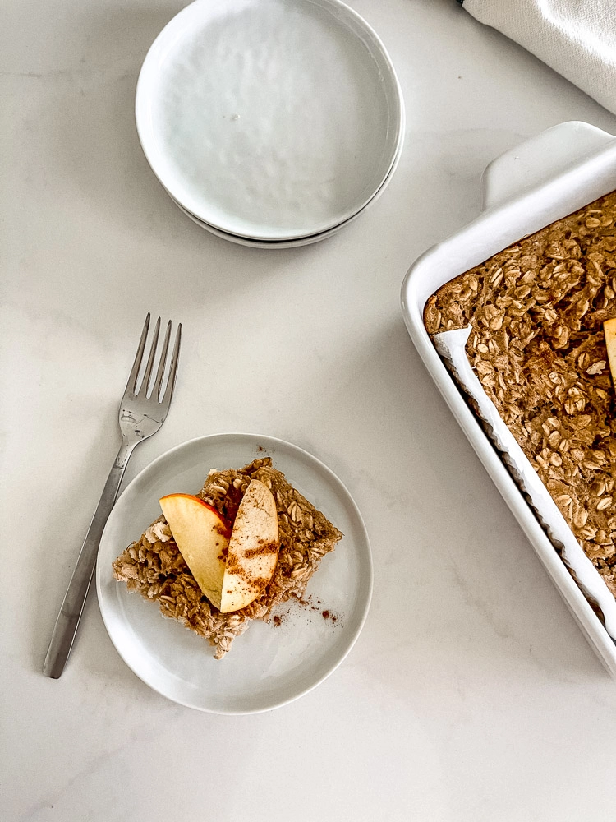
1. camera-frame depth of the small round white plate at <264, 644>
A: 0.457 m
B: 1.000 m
A
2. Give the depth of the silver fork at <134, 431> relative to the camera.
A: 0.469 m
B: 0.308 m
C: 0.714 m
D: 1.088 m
A
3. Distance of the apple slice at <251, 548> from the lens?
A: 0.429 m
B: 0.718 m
A
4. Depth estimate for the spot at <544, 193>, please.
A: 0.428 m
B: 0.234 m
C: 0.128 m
A
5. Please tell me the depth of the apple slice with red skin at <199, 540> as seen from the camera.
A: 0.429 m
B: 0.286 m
A
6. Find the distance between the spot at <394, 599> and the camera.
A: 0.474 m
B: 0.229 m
A
